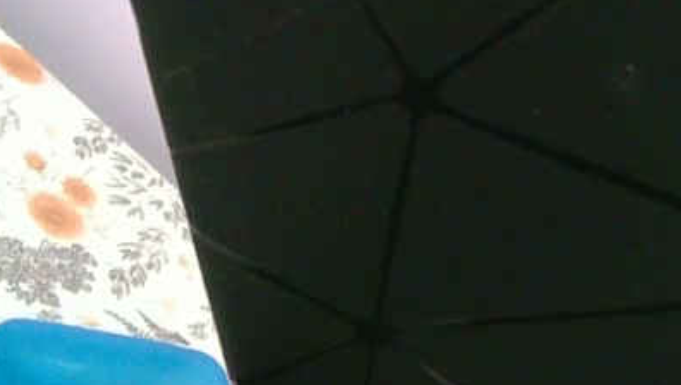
Query: Could you estimate how far the spot at x=172, y=109 is from the camera? Roughly is fine.
Result: approx. 69 millimeters
Query: How distant is the spot at x=530, y=210 from the spot at x=387, y=329? Roughly is fine.
Result: approx. 19 millimeters
Query: Tell me the distance from the viewpoint to the spot at x=671, y=244. Roughly is fine.
Result: approx. 64 millimeters
